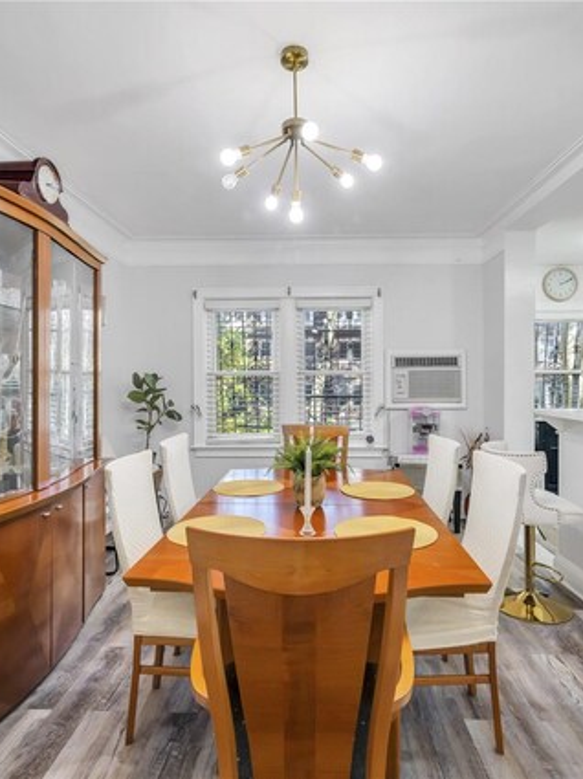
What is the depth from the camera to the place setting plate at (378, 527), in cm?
175.8
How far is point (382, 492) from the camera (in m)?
2.32
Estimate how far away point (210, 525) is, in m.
1.76
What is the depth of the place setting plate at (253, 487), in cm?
239.3
